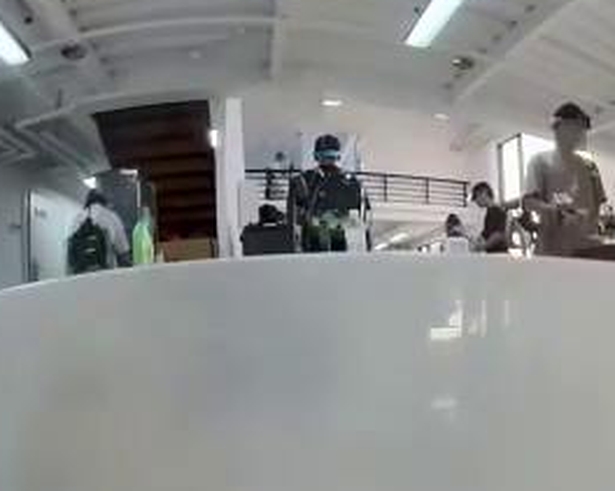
Prompt: Is the white curved wall located at (x=252, y=433) farther from the camera than the point at (x=602, y=285), or is it the other way around?
Response: The point at (x=602, y=285)

Prompt: Is the point at (x=138, y=454) farther from the camera than the point at (x=560, y=66), or is it the other way around?
Response: The point at (x=560, y=66)

Prompt: Is the point at (x=133, y=178) farther from the camera than the point at (x=276, y=452), or is it the other way around?
Response: The point at (x=133, y=178)

Prompt: Along the viewing direction, how far away is the point at (x=138, y=478)?
Response: 14 inches

Prompt: Find the distance between the point at (x=171, y=375) and the camera.
Response: 15 inches

Prompt: Measure the straight-line distance from the point at (x=138, y=454) to the white curved wall located at (x=252, y=433).
Response: 6 inches

